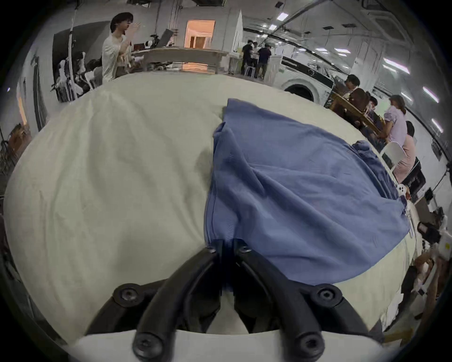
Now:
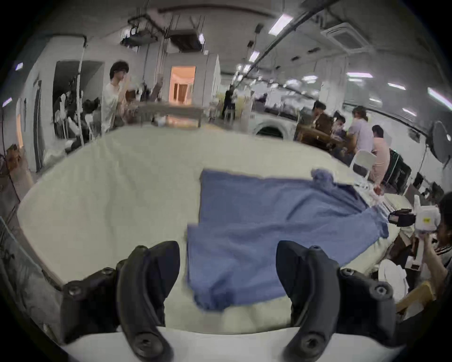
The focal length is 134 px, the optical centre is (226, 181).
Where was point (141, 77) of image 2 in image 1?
[153, 31]
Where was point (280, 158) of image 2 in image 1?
[320, 121]
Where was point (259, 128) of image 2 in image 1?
[288, 85]
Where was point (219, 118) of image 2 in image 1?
[239, 73]
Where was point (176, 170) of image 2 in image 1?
[170, 114]
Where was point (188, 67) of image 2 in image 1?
[206, 22]
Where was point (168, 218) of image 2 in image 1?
[129, 218]
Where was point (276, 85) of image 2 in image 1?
[304, 50]
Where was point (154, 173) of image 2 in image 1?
[133, 120]
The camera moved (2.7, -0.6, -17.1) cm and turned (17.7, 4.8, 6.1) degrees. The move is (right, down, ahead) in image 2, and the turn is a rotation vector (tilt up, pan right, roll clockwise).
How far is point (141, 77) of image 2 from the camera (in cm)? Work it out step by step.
Same point in image 1: (153, 31)
Lens distortion: too large to triangulate
Estimated depth ≈ 366.1 cm
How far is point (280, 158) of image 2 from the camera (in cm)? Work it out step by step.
Same point in image 1: (320, 121)
Lens distortion: too large to triangulate
Estimated depth ≈ 65.0 cm
